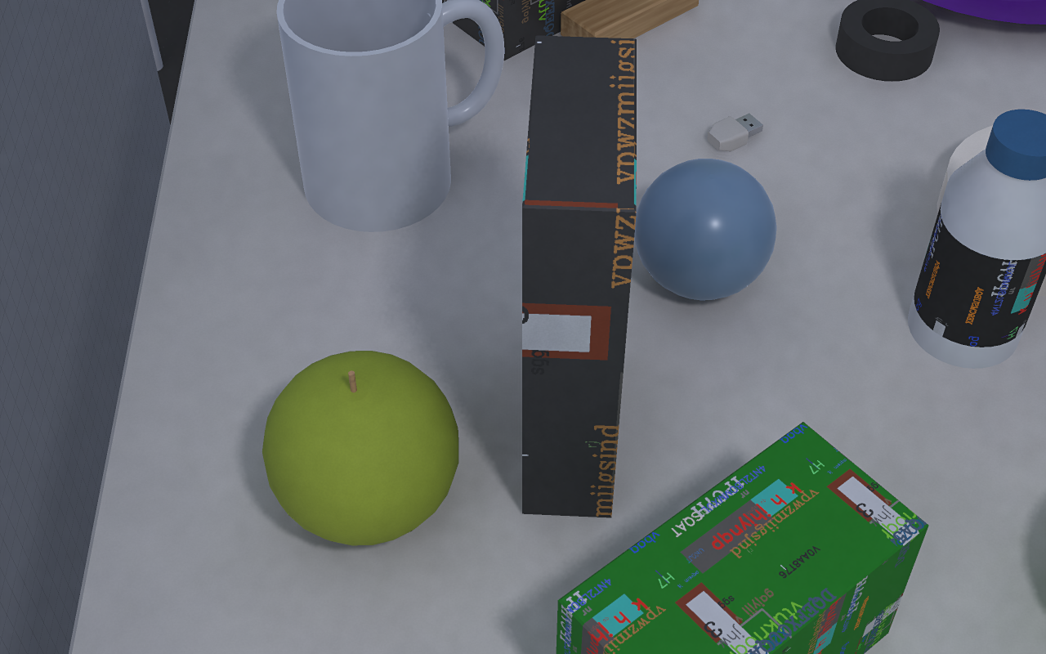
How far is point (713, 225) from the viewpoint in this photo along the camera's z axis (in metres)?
0.636

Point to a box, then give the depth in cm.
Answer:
(576, 270), 48.9 cm

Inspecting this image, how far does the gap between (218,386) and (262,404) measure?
24mm

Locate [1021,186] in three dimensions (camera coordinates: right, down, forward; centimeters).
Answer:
(20.7, -5.8, 58.7)

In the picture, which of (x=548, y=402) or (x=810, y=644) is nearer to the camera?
(x=810, y=644)

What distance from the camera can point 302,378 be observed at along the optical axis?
56.4 cm

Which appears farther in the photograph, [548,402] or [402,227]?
[402,227]

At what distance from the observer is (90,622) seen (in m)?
0.567

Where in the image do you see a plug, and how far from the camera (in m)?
[733, 132], 0.753 m

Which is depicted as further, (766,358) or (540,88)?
(766,358)

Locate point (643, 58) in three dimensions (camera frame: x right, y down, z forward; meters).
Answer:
(0.069, -0.154, 0.812)

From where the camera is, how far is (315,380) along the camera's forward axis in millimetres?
559

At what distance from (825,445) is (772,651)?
0.297 ft

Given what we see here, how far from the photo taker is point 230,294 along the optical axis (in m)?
0.687

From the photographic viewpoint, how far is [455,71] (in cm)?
80.4

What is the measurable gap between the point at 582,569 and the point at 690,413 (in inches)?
3.81

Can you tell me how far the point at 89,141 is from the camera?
101.3 centimetres

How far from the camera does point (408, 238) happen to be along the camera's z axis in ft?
2.341

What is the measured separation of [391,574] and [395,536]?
0.024 metres
